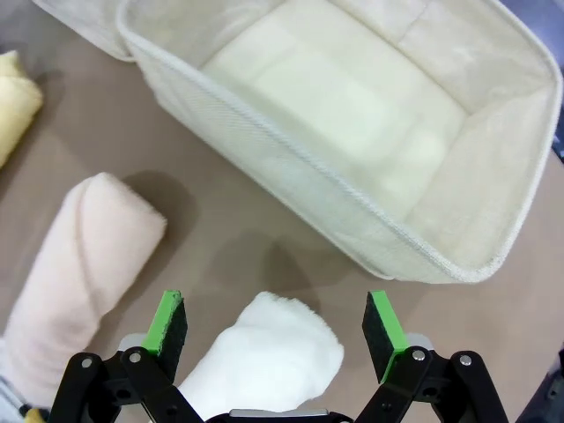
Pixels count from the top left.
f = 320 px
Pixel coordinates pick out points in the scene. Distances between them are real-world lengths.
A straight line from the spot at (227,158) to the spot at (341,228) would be 0.113 meters long.
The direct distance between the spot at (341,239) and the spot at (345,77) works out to 0.154 meters.
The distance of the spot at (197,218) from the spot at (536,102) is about 0.299 meters.
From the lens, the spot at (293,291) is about 0.263 meters away.
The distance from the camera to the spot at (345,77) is 0.281 meters.
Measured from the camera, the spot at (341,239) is 0.245 meters away.
